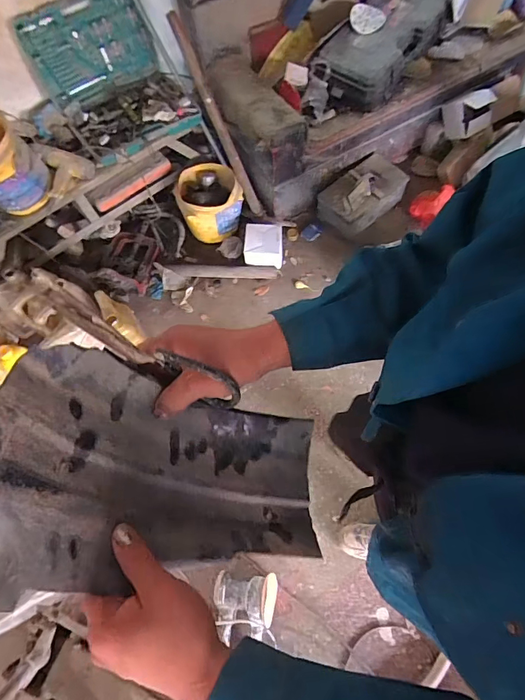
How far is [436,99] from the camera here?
70.22 inches

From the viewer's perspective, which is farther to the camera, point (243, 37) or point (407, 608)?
point (243, 37)

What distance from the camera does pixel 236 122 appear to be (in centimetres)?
160.8

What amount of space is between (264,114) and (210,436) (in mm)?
1351

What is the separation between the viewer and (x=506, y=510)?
0.231m

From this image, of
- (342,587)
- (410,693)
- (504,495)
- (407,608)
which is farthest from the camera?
(342,587)

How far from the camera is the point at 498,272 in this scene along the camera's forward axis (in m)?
0.282

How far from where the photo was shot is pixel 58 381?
343 mm

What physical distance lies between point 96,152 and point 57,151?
0.428 ft

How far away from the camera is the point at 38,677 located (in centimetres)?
116.6

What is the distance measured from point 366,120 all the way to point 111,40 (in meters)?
1.028

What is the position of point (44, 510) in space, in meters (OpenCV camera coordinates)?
(-0.168, 0.123, 0.314)

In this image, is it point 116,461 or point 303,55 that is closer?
point 116,461

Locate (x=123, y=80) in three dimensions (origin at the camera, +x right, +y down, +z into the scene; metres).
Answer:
(-0.565, -1.097, 1.660)

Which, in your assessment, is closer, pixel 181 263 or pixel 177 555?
pixel 177 555

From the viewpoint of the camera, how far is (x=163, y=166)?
1.733 m

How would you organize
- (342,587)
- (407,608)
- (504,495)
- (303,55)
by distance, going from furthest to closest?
1. (303,55)
2. (342,587)
3. (407,608)
4. (504,495)

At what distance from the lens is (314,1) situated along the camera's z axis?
5.434 ft

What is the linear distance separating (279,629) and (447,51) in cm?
232.0

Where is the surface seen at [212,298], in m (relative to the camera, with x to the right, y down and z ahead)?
(-0.215, -0.222, 1.743)

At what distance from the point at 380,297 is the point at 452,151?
182.2 cm

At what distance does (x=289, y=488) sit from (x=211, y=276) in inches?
54.74

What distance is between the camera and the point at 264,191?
5.628 ft
